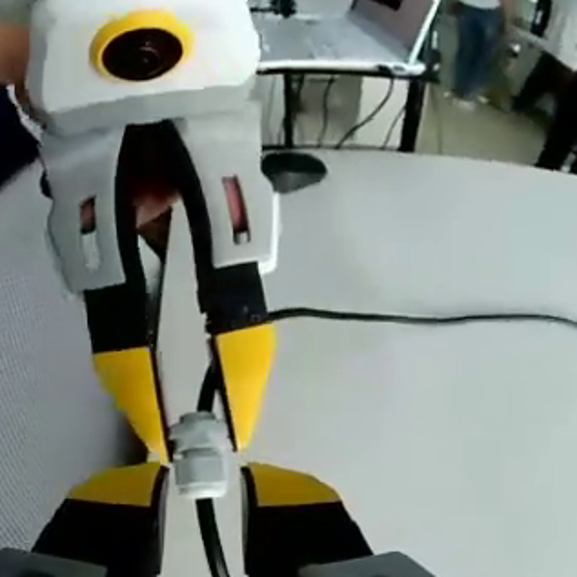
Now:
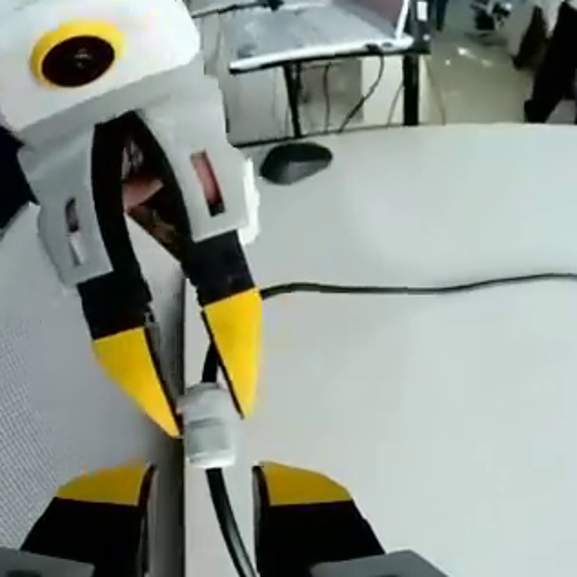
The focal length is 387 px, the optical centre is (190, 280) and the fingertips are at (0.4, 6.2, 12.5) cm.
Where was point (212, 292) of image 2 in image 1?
[225, 321]
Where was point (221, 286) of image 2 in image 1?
[235, 316]
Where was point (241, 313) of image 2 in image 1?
[252, 347]
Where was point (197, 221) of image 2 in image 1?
[220, 246]
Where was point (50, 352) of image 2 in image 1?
[18, 336]
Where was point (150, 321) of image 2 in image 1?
[153, 339]
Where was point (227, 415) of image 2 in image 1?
[222, 446]
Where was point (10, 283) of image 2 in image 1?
out of view
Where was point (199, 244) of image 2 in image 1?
[218, 271]
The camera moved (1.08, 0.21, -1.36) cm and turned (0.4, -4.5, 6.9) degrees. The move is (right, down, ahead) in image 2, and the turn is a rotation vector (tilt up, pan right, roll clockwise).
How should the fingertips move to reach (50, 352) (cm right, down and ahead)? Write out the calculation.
Same point in image 1: (18, 336)
Lens distortion: too large to triangulate
Estimated depth: about 27.5 cm
Right of the camera: about -10.6 cm
Down from the camera: about 5.4 cm
Offset = (right, down, depth) - fingertips = (-10.6, 5.4, 27.5) - (0.4, 6.2, 12.5) = (-11.0, -0.8, 15.0) cm
Between the fingers? no
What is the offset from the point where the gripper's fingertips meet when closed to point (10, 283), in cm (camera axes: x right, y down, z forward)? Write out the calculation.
Same point in image 1: out of view, so can't triangulate
Estimated depth: about 26.7 cm
Right of the camera: about -13.5 cm
Down from the camera: about 0.2 cm
Offset = (right, down, depth) - fingertips = (-13.5, 0.2, 26.7) - (0.4, 6.2, 12.5) = (-13.9, -6.0, 14.2) cm
Between the fingers? no
